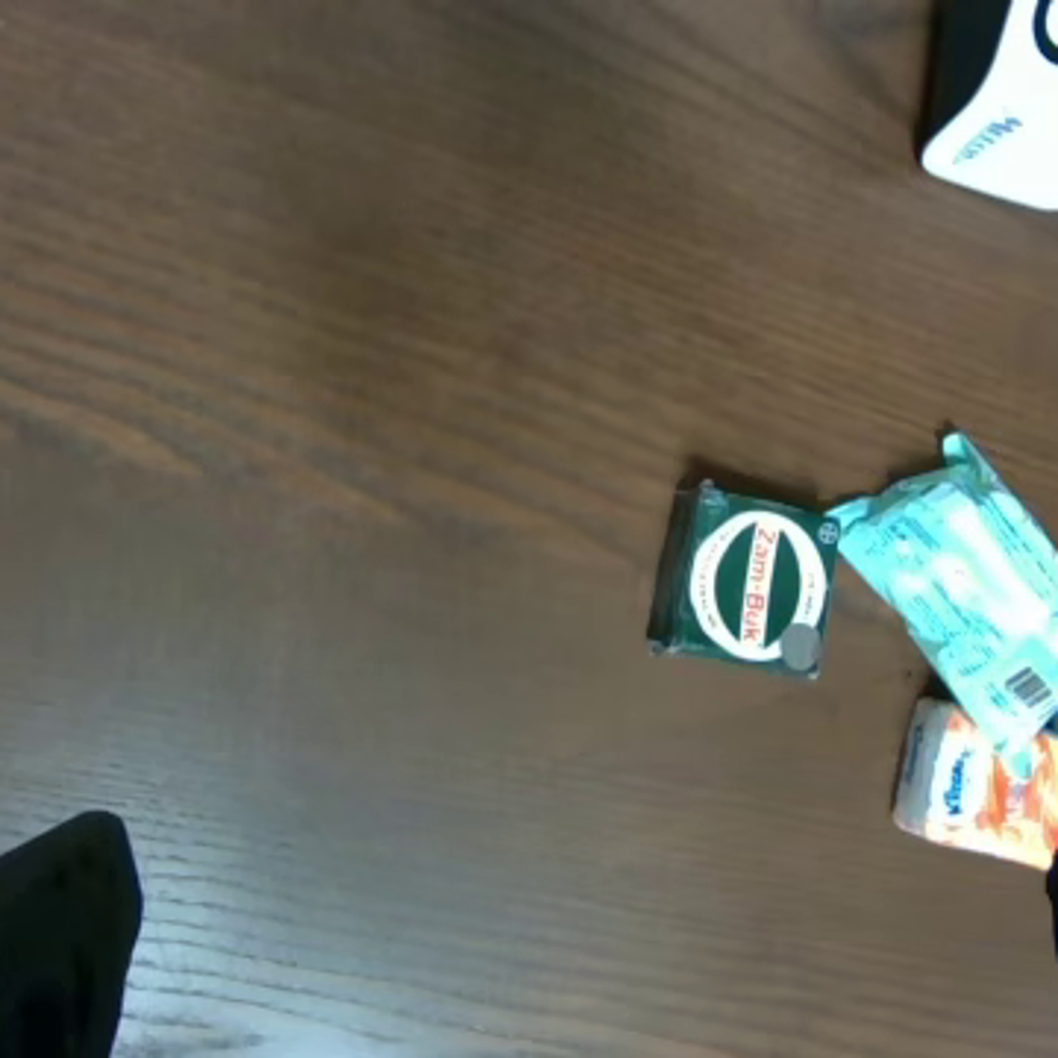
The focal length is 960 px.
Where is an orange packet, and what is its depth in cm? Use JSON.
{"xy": [985, 812], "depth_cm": 38.0}
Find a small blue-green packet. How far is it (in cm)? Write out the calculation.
Pixel: (1021, 636)
Opposite edges: (920, 646), (1049, 544)
Span in the image = √((1049 - 920)² + (646 - 544)²) = 164 px
Physical span ≈ 6.5 cm
Depth = focal length · physical span / span in the image = 960 · 6.5 / 164 = 38.0 cm
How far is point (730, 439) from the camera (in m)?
0.385
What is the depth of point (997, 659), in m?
0.373
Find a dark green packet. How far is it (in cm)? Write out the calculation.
Pixel: (745, 571)
Opposite edges: (661, 563), (829, 591)
Span in the image = √((829 - 661)² + (591 - 563)²) = 170 px
Physical span ≈ 6.5 cm
Depth = focal length · physical span / span in the image = 960 · 6.5 / 170 = 36.7 cm
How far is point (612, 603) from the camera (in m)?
0.368
